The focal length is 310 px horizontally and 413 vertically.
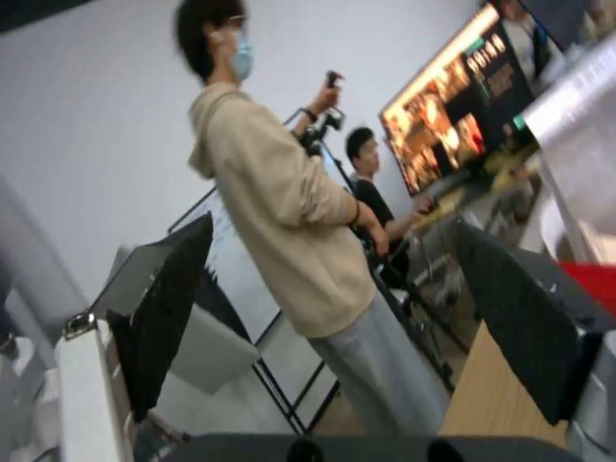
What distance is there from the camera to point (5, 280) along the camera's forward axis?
0.347 meters

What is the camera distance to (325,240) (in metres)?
0.980

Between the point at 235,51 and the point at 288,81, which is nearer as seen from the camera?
the point at 235,51

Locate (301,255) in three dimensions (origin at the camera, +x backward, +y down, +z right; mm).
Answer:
(-962, 55, -18)

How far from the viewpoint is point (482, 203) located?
1214mm

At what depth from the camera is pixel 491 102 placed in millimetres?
1204

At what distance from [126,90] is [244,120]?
7.325 feet

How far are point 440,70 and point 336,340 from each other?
0.970 m

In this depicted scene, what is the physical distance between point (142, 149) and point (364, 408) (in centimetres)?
238.4

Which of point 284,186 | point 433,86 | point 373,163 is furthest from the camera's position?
point 373,163

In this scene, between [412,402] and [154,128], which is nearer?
[412,402]

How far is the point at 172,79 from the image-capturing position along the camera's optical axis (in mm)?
2715

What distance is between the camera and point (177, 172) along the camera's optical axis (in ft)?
8.715

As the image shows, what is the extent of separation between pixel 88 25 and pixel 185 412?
2537mm

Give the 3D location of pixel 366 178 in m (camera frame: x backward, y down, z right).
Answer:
(-2.382, -0.302, 0.448)

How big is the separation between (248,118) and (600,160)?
0.797 metres

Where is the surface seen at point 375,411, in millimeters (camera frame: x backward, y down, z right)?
(-1117, 485, 241)

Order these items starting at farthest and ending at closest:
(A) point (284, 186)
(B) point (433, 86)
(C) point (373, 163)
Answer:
(C) point (373, 163) → (B) point (433, 86) → (A) point (284, 186)

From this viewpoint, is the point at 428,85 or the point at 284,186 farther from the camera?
the point at 428,85

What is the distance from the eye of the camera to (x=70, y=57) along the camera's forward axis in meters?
2.507

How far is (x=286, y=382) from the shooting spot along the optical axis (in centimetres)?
269.3

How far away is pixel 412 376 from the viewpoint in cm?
103.2

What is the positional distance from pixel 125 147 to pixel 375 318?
7.996 feet
